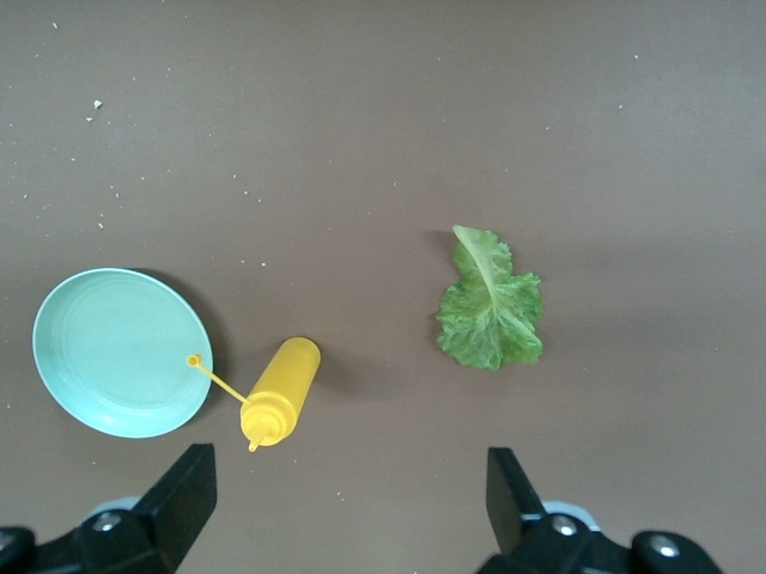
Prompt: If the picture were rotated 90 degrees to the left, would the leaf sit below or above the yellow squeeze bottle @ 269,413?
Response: Above.

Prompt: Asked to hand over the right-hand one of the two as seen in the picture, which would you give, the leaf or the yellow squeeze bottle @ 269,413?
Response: The leaf.

